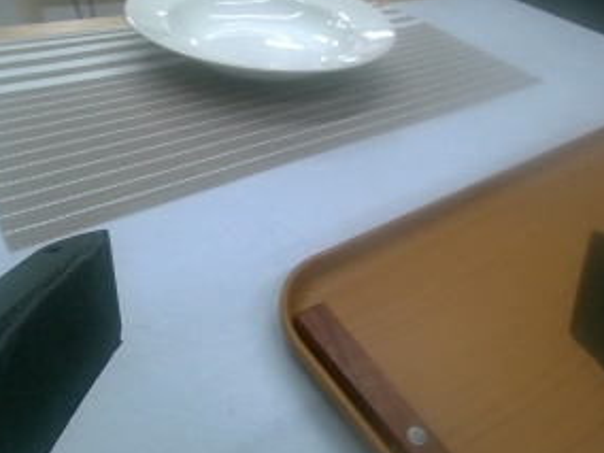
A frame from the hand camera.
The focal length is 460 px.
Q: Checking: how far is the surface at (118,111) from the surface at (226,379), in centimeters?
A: 20.8 cm
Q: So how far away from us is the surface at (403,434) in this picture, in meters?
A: 0.150 m
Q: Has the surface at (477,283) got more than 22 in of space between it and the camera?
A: Nope
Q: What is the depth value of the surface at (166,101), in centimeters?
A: 32.1 cm
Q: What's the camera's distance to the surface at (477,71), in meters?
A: 0.434 m
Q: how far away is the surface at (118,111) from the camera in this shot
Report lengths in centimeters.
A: 30.3 cm
